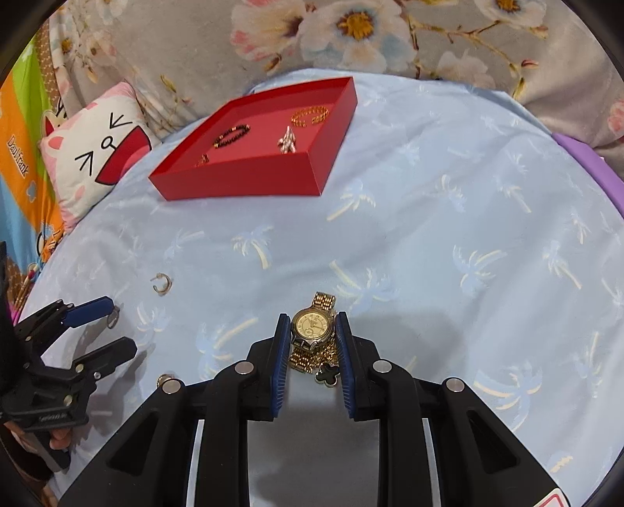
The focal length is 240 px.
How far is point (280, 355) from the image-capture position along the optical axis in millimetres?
90

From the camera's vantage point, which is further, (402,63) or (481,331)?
(402,63)

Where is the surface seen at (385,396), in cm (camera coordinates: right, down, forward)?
(2.3, 4.4, 6.8)

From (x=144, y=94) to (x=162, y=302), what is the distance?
698 mm

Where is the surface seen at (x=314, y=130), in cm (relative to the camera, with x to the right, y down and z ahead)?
(0.2, -18.0, 29.6)

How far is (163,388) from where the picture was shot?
0.204 ft

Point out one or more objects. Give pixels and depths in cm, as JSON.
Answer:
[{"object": "gold watch", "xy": [313, 324], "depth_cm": 12.4}, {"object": "blue cloth", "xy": [449, 242], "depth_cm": 15.6}]

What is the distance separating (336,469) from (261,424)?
0.047 metres

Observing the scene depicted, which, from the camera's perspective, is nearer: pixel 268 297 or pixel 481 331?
pixel 481 331

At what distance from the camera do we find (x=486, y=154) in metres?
0.214

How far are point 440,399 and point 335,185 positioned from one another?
202 mm

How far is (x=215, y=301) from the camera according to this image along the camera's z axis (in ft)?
0.544

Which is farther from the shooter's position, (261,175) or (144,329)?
(261,175)

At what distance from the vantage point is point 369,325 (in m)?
0.133

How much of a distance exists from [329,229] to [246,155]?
198mm

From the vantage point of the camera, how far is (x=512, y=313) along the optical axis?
11.1cm

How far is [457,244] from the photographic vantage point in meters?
0.153

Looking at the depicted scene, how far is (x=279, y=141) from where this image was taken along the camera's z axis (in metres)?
0.290
